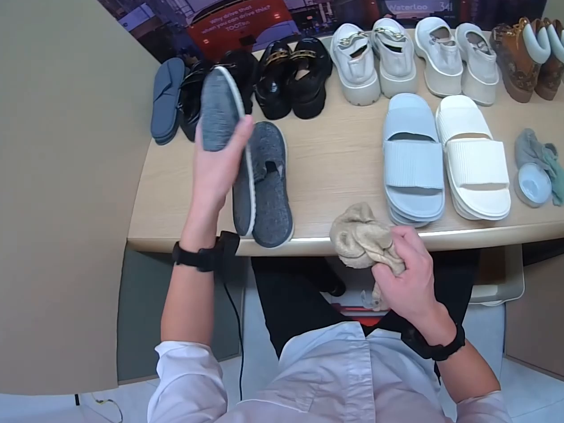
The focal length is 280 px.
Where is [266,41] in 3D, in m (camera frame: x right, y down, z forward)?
(-0.048, -0.476, 0.668)

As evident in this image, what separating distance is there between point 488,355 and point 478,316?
0.636 ft

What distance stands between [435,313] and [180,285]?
14.12 inches

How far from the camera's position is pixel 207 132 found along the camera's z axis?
358 mm

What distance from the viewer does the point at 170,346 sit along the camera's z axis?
351 millimetres

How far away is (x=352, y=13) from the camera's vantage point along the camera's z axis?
56.0 centimetres

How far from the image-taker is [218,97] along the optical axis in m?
0.342

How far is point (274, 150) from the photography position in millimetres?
518

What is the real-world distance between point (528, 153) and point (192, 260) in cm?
61.7

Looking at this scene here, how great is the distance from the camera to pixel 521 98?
400 millimetres

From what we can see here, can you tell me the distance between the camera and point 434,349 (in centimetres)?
32.4

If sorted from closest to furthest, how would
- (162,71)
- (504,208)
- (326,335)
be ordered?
(504,208)
(326,335)
(162,71)

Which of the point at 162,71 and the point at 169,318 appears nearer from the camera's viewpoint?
the point at 169,318

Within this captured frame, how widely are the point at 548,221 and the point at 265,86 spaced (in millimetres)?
647

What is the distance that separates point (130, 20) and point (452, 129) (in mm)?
838

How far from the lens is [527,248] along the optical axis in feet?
2.103

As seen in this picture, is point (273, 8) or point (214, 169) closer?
point (214, 169)

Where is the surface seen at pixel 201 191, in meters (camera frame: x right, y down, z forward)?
(-0.108, -0.027, 0.358)

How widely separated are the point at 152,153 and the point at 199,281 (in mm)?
480

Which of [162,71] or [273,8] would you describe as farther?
[162,71]

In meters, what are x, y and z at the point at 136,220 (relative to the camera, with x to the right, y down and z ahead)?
(-0.385, 0.026, 0.656)

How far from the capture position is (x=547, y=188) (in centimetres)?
33.2

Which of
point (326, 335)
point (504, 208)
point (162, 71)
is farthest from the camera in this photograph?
point (162, 71)
